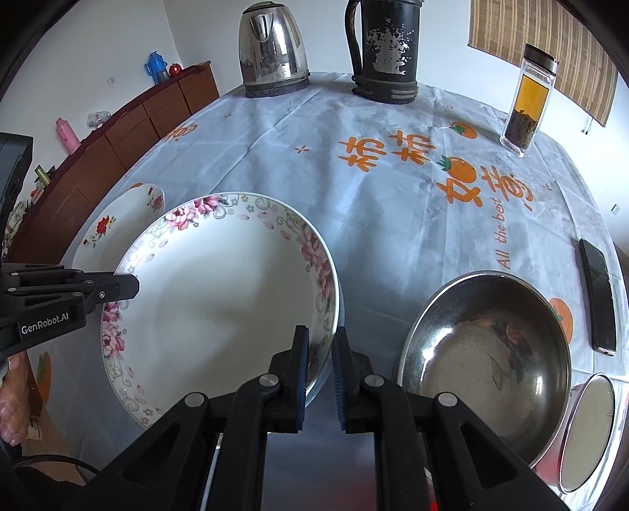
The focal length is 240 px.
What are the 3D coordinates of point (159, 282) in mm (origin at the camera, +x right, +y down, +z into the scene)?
(-127, 10, 166)

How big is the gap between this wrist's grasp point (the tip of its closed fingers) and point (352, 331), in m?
0.049

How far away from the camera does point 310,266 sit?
14.9 cm

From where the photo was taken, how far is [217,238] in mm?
178

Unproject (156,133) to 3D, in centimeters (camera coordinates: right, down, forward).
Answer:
(-133.5, -113.5, 143.4)

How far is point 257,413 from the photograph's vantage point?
0.060m

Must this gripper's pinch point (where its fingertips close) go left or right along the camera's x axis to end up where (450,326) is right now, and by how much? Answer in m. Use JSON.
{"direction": "right", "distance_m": 0.079}

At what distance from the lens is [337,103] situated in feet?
1.223

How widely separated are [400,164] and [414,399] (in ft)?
0.877

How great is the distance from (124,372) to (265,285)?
0.406ft

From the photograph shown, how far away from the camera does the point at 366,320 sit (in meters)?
0.174

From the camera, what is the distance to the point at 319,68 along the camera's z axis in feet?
4.318

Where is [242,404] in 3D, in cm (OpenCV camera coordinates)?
(-2.2, 4.1, 6.3)

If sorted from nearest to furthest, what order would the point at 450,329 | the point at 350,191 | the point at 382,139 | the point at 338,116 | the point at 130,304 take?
the point at 450,329, the point at 130,304, the point at 350,191, the point at 382,139, the point at 338,116

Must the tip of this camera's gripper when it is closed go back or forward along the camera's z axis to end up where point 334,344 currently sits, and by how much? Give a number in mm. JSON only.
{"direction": "back", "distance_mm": 24}

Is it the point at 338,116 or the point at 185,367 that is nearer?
the point at 185,367

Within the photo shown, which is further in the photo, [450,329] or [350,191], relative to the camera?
[350,191]

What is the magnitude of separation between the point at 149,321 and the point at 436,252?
24.8 cm

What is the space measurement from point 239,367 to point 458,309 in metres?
0.138

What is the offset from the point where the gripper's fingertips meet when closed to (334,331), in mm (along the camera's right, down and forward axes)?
(7, -7, -15)

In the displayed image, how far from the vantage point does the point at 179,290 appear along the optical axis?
0.165m

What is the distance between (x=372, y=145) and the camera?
287 millimetres

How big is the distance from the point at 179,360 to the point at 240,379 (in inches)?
1.99

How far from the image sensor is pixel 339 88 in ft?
1.399

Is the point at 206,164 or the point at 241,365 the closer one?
the point at 241,365

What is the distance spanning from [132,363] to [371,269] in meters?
0.201

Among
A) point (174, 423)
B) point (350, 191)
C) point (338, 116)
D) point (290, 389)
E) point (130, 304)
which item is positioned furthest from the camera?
point (338, 116)
